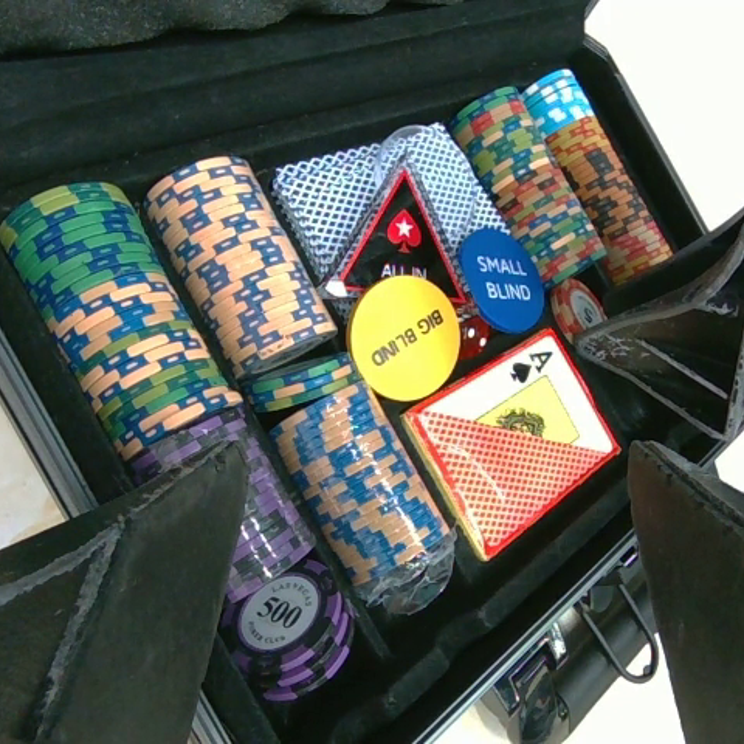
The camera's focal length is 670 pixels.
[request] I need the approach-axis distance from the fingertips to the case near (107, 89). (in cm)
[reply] 10.8 cm
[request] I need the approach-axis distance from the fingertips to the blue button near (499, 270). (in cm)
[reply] 14.2 cm
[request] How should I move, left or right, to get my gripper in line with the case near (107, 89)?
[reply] left
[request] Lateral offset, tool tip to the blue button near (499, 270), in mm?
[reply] right 28 mm
